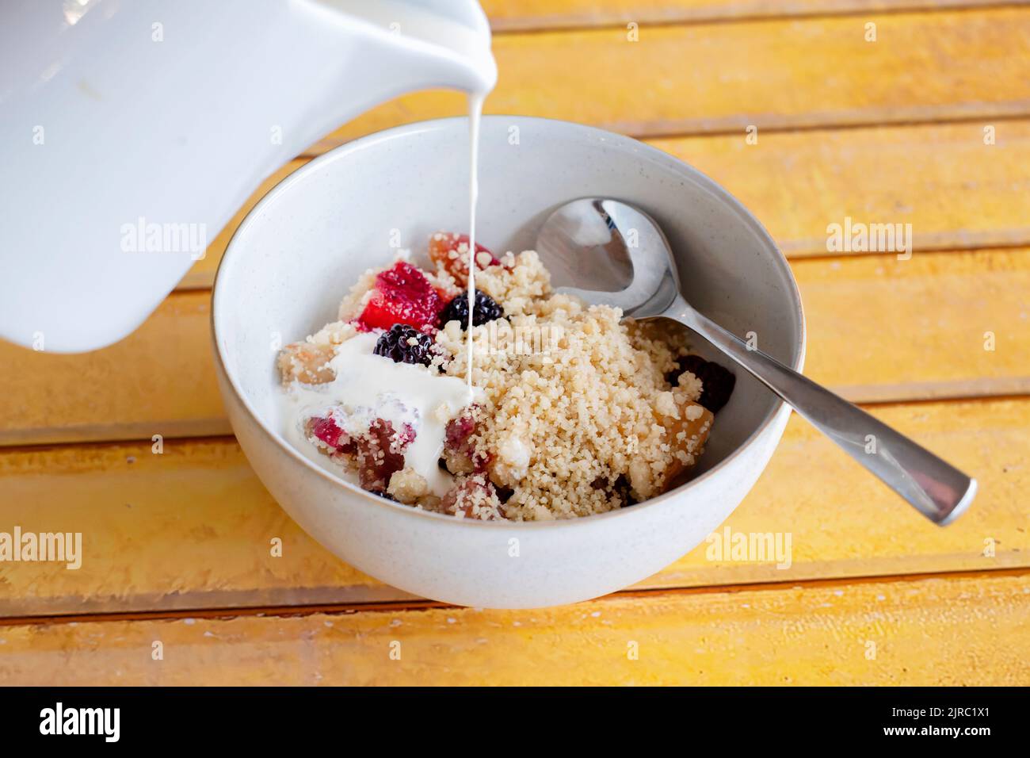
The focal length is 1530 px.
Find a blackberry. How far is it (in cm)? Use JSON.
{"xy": [478, 315], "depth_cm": 42.5}
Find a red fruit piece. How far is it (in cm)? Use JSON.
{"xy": [402, 299], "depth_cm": 42.4}
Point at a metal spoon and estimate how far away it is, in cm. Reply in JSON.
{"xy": [658, 294], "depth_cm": 42.9}
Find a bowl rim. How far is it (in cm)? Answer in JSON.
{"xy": [494, 117], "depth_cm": 43.2}
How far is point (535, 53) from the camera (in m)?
0.562
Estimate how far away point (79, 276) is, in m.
0.354
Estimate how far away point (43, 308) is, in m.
0.354
